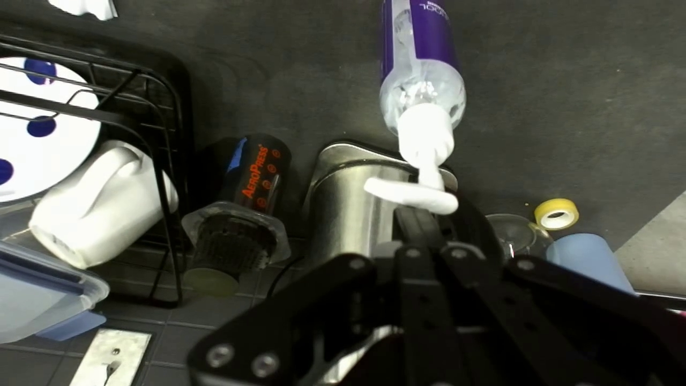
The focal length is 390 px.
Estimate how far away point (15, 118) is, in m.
0.345
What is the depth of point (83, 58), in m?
0.337
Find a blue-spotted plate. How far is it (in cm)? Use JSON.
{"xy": [46, 145], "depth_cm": 34.0}
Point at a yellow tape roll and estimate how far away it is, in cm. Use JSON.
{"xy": [556, 213], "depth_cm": 48.1}
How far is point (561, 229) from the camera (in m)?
0.503
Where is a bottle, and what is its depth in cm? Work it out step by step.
Location: (422, 97)
Endpoints: (380, 102), (464, 109)
Size in pixels = √((464 - 380)² + (109 - 102)²) = 84 px
Actual size ≈ 4.5 cm
Depth = focal length · actual size / size in pixels = 390 · 4.5 / 84 = 20.9 cm
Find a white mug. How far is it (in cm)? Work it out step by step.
Location: (96, 212)
Endpoints: (72, 174), (132, 243)
Size in pixels = √((132 - 72)² + (243 - 174)²) = 91 px
Actual size ≈ 7.8 cm
Depth = focal length · actual size / size in pixels = 390 · 7.8 / 91 = 33.4 cm
